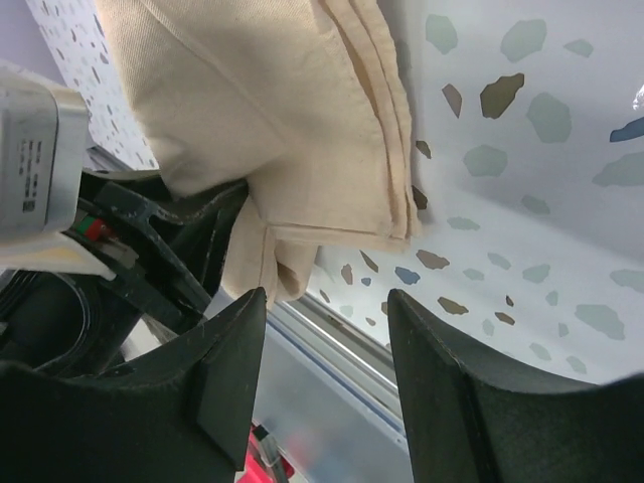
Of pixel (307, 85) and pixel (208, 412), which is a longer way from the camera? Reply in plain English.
Looks like pixel (307, 85).
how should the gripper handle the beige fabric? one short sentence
Pinch it gently at an edge or corner and lift slowly so it doesn't bunch up.
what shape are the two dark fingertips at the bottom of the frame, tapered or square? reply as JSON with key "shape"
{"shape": "tapered"}
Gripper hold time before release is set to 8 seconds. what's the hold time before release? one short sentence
The hold time before release is 8 seconds.
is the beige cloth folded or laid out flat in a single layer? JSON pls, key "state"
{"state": "folded"}
